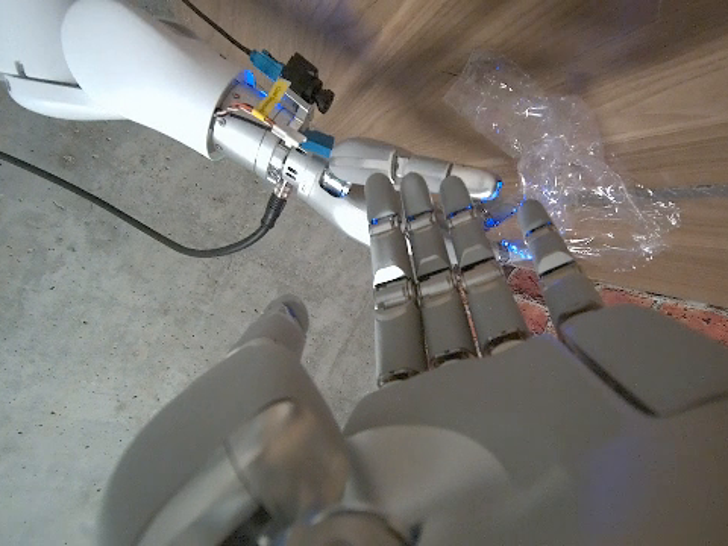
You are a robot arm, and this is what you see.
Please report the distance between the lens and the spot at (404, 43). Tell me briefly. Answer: The depth is 11.6 inches.
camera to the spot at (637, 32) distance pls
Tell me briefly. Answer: Looks like 6.9 inches.
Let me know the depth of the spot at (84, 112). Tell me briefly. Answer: Close to 11.0 inches.
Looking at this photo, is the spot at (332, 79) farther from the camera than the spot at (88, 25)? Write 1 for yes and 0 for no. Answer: 1
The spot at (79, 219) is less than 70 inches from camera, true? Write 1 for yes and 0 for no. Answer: 1
